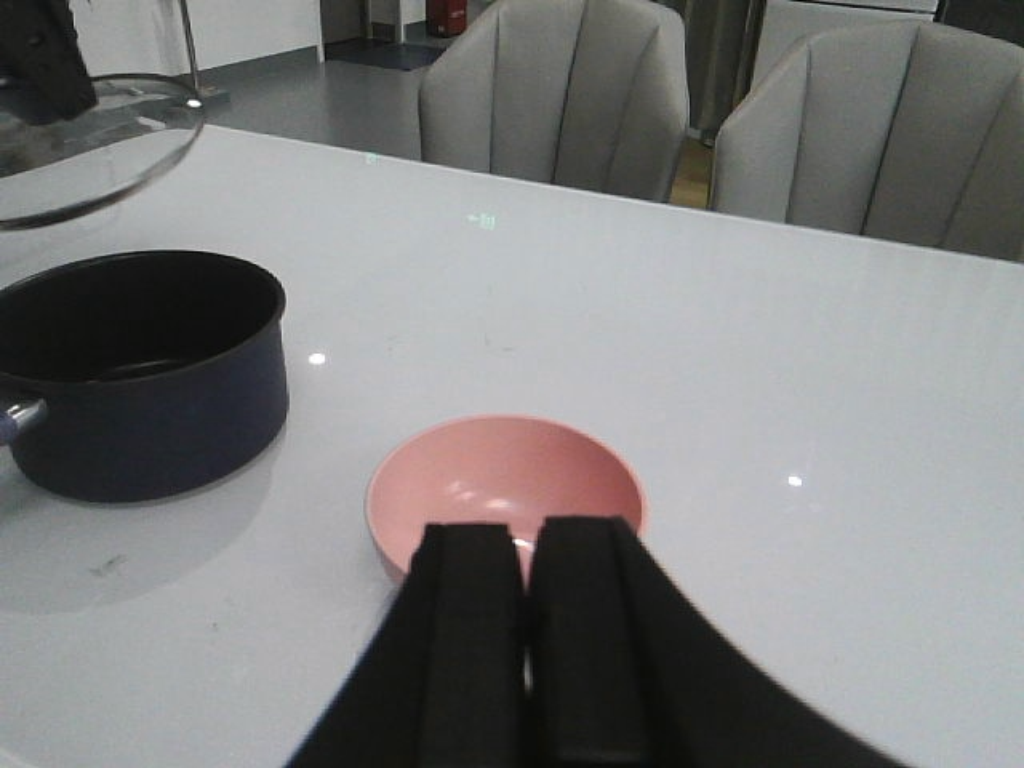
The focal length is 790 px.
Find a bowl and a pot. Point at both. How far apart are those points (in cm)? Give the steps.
Bowl: pixel (514, 471), depth ≈ 44.0 cm
Pot: pixel (144, 388), depth ≈ 40.3 cm
Gap across the image ≈ 19.4 cm
Depth gap = 44.0 − 40.3 = 3.7 cm
Straight-line distance = √(gap across the image² + depth gap²) = √(19.4² + 3.7²) = 19.7 cm
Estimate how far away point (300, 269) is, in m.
0.73
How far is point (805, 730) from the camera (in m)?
0.07
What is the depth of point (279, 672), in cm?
35.6
